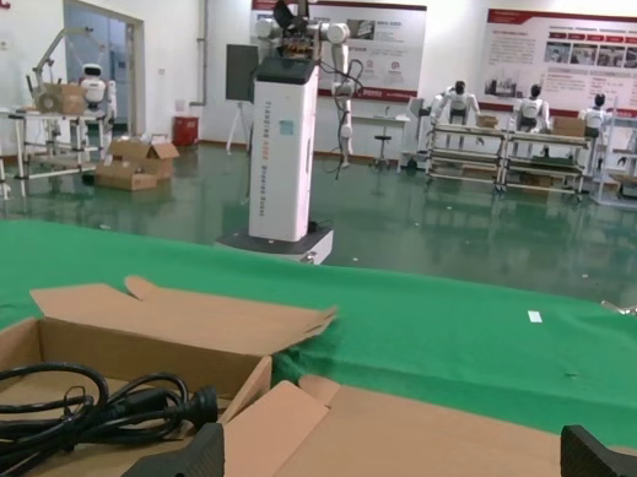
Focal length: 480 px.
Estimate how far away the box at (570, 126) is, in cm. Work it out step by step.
Actual span ≈ 35.2 cm
Edges: (552, 125), (584, 128)
Span in pixels = √((584 − 552)² + (128 − 125)²) = 32 px
Depth = focal length × actual span ÷ span in pixels = 480 × 35.2 ÷ 32 = 528.0 cm
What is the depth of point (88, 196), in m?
4.266
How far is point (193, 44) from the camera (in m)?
6.793
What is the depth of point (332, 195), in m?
4.906
